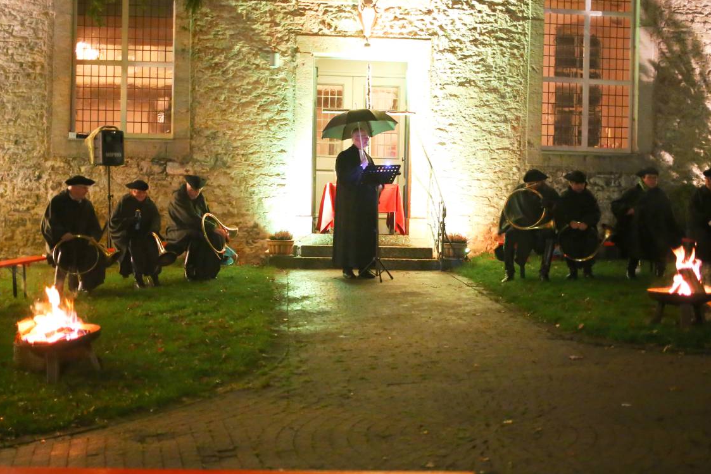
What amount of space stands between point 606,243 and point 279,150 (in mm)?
5251

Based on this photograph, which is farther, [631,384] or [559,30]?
[559,30]

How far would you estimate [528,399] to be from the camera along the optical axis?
22.6 feet

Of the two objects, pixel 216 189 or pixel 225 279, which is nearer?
pixel 225 279

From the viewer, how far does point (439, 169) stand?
15357 mm

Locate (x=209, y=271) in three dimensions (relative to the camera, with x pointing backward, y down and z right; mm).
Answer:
(-12735, 448, -1867)

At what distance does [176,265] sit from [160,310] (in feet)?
14.6

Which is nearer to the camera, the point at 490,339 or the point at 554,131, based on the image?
the point at 490,339

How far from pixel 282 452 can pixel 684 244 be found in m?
7.29

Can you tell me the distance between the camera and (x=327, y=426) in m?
6.28

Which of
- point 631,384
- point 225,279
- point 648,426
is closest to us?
point 648,426

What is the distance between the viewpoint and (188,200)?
13072 mm

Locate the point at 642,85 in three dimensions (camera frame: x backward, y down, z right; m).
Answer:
(-15.89, -2.42, 4.59)

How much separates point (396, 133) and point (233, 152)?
257 cm

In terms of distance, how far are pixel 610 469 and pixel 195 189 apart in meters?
8.68

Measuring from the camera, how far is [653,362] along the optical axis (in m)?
8.09

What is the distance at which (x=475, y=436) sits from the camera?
6036 mm

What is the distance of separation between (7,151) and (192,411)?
30.7ft

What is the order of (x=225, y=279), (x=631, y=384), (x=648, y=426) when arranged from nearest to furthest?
(x=648, y=426), (x=631, y=384), (x=225, y=279)

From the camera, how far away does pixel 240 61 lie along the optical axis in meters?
15.1

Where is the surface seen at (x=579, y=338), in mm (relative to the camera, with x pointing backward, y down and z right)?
(-9168, 941, 2082)

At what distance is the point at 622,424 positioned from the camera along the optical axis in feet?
20.3

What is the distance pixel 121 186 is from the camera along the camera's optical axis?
1500 cm
